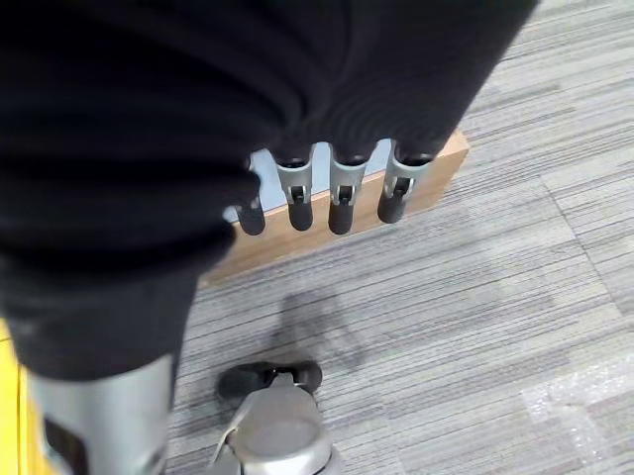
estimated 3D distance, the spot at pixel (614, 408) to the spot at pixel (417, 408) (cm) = 33.9
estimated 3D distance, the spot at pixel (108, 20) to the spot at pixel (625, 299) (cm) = 84.0
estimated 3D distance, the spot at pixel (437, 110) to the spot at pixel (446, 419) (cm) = 60.2
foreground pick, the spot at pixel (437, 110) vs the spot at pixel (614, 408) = spot at pixel (437, 110)
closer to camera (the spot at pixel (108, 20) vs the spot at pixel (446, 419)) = spot at pixel (108, 20)
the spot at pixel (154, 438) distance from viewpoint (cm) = 11.8
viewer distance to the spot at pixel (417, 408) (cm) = 55.0
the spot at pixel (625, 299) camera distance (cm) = 58.1
